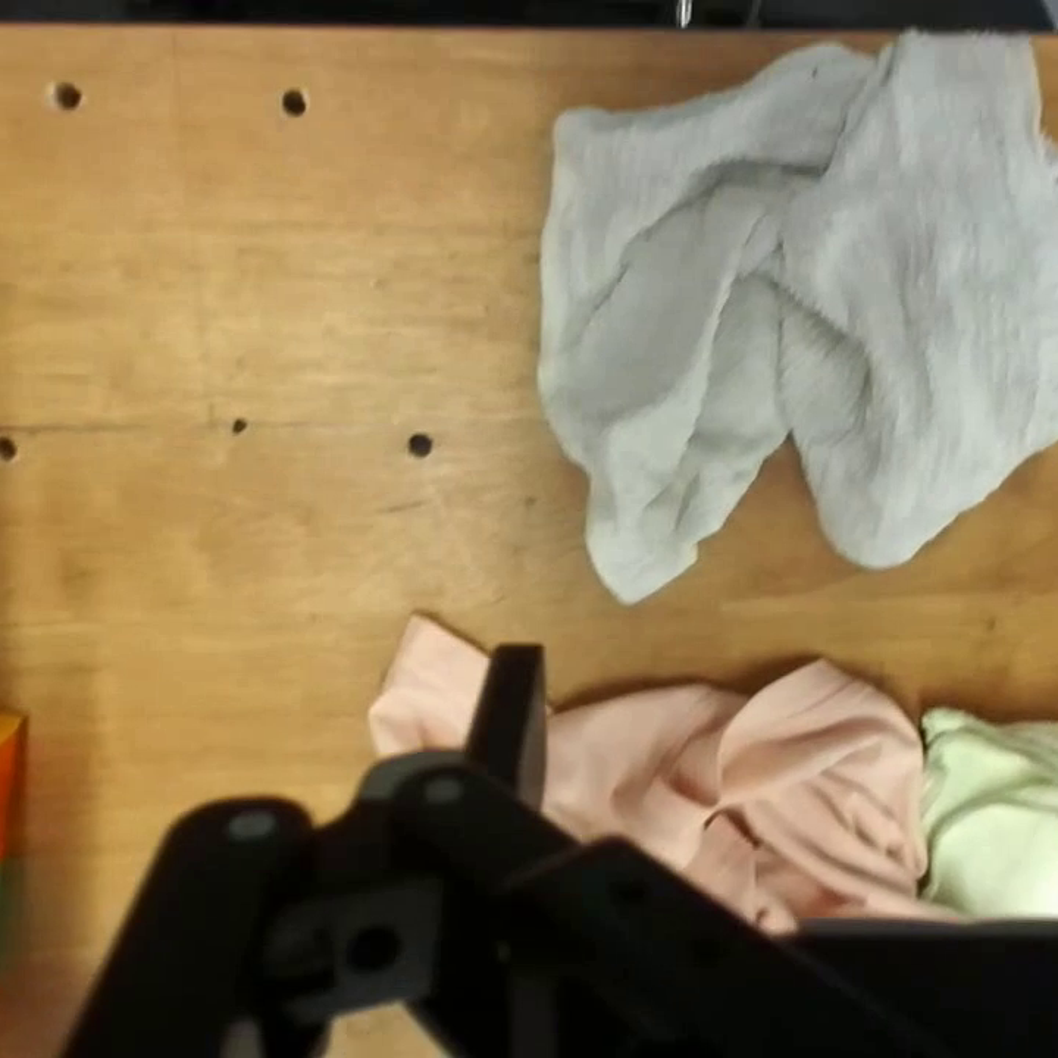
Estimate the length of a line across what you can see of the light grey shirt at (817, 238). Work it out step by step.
Real size ≈ 18.6 cm
Edge pixels: (771, 62), (904, 562)
Size in pixels = √((904 − 771)² + (562 − 62)²) = 517 px
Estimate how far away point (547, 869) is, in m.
0.094
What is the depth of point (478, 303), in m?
0.415
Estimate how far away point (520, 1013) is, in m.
0.097
